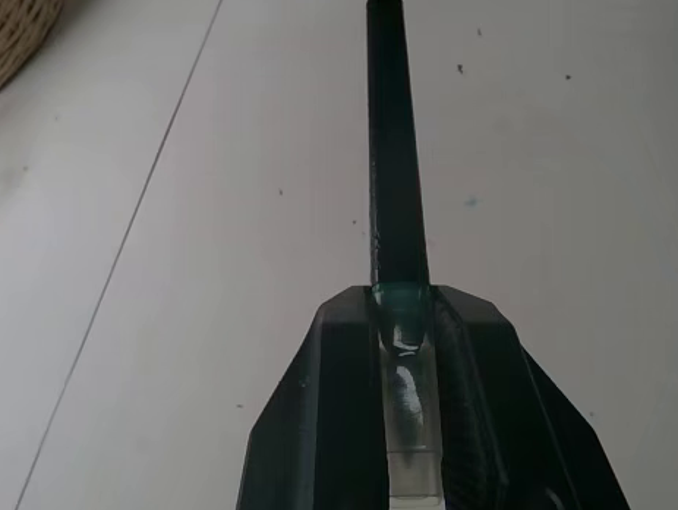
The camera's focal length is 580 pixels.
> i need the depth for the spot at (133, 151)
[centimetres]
33.2cm.
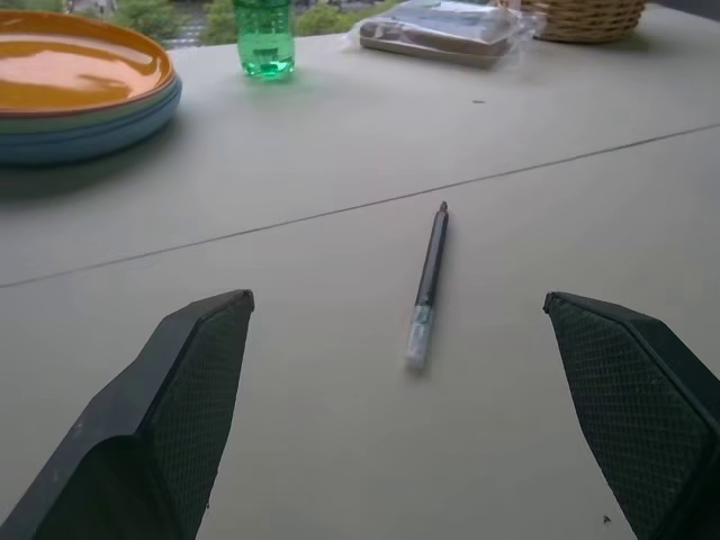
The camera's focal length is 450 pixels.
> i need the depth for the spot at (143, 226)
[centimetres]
26.5cm.
